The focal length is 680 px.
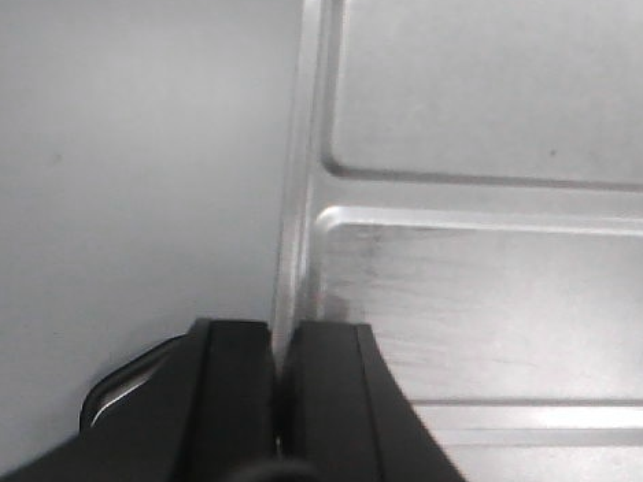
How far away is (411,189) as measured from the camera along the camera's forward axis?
5.89 inches

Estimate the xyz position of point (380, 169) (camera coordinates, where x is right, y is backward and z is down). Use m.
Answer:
(0.013, -0.146, -0.016)

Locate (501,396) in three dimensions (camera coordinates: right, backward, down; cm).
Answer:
(4.2, -16.5, 3.7)

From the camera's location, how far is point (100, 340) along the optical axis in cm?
94.0

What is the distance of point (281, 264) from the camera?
0.134 meters

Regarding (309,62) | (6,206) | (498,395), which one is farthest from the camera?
(6,206)

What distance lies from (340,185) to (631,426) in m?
0.092

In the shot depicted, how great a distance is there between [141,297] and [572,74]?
0.905 m

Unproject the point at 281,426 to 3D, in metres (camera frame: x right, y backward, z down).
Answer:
(-0.006, -0.102, 0.028)

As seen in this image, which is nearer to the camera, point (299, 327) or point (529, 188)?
point (299, 327)

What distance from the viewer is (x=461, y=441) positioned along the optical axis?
0.519 ft

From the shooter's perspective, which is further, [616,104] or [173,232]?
[173,232]

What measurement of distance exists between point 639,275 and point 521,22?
0.066m

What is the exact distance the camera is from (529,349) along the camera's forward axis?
0.551ft

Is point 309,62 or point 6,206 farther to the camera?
point 6,206

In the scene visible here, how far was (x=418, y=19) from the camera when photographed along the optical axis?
14.2 centimetres

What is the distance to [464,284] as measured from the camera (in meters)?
0.163

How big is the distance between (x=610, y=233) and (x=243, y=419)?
0.109 m

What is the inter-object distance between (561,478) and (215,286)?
880 millimetres

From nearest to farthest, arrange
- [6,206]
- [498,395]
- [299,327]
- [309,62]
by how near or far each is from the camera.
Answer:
[299,327] → [309,62] → [498,395] → [6,206]

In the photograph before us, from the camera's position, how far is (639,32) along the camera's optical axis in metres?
0.151

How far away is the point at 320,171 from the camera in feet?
0.458
